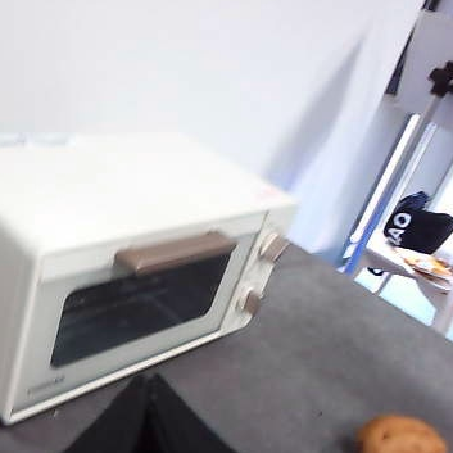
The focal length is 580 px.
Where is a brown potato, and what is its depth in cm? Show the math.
Location: (398, 445)
Endpoints: (358, 446), (447, 446)
Size in the image = 447 − 358 = 89 px
Real size ≈ 9.0 cm
Distance = focal length × real size ÷ size in the image = 580 × 9.0 ÷ 89 = 58.7 cm
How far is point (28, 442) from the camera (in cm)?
53.8
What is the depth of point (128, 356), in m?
0.602
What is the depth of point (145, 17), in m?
0.879
